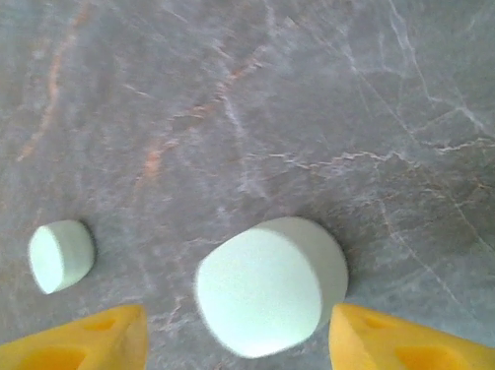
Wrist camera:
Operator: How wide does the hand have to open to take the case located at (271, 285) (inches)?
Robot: 1.5
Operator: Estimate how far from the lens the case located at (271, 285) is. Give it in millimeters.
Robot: 122
